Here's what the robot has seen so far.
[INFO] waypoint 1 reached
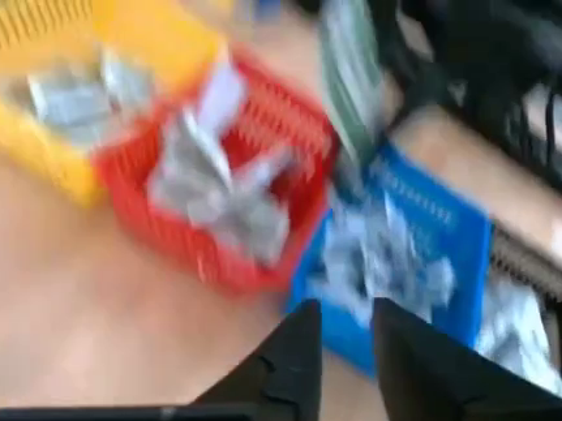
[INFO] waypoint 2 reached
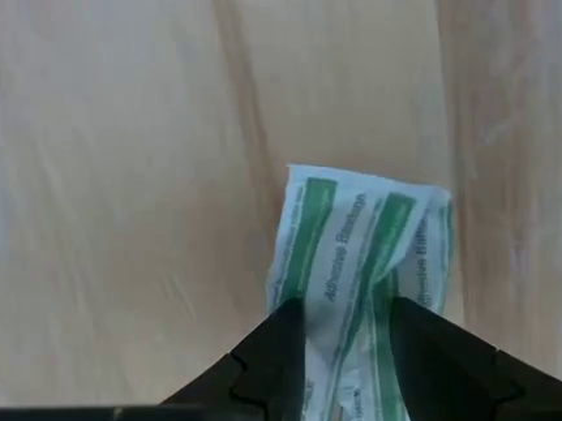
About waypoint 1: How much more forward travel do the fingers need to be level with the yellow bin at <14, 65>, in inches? 7.3
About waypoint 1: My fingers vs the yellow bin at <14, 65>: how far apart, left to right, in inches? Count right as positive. -7.6
